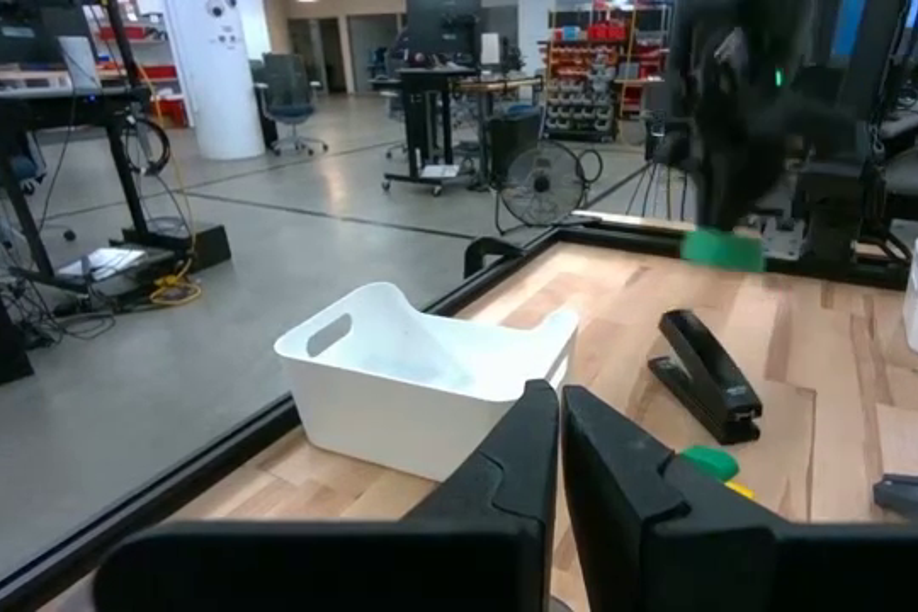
Q: What is the depth gap between the gripper fingertips and the white bin located at (x=403, y=398), along the approach direction only in mm?
A: 207 mm
Q: Give me the fingertip distance to the black stapler located at (x=697, y=373). In mm, please.
A: 353 mm
Q: how far sideways is the white bin located at (x=403, y=398) from the tool tip
In mm, please.
A: 76 mm left
